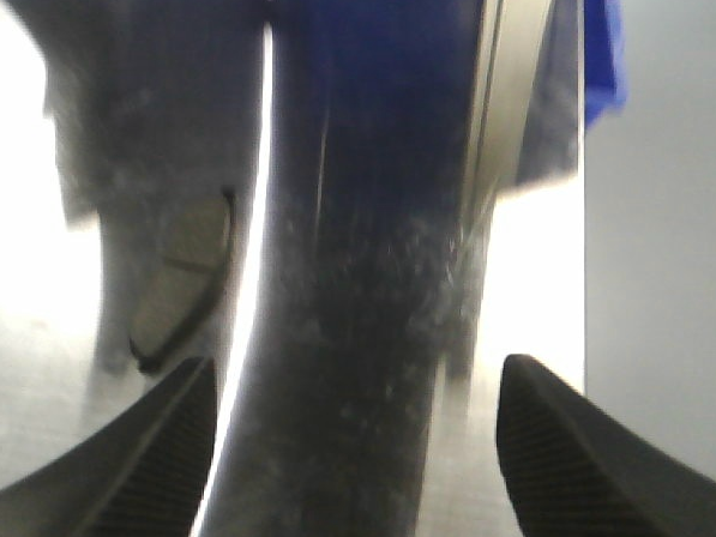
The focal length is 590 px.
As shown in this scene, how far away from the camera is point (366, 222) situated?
33.6 cm

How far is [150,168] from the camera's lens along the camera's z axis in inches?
14.27

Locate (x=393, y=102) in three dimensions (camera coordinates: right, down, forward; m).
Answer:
(0.023, -0.104, 0.368)

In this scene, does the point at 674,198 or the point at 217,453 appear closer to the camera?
the point at 217,453

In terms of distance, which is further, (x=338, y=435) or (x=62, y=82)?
(x=62, y=82)

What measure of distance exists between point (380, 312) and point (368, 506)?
95 mm

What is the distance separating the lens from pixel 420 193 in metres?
0.341

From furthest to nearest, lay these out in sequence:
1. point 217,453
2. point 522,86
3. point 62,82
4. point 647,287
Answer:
point 647,287
point 62,82
point 522,86
point 217,453

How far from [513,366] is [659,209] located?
1.164 m

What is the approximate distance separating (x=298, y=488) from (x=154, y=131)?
23.4 cm

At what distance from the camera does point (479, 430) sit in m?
0.289

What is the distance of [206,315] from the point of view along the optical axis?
0.320m

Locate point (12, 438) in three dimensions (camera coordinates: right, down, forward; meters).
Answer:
(-0.176, 0.087, 0.306)

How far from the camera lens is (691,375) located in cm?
101.5

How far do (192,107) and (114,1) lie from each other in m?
0.118

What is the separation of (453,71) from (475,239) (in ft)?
0.392

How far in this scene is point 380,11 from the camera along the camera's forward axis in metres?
0.397

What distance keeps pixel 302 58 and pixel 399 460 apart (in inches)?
10.19

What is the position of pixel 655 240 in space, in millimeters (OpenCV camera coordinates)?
(553, -53, 1108)

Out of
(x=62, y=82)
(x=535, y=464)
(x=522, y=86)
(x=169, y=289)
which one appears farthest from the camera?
(x=62, y=82)

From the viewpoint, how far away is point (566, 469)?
8.6cm

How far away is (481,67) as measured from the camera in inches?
14.66

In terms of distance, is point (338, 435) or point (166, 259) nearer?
point (338, 435)
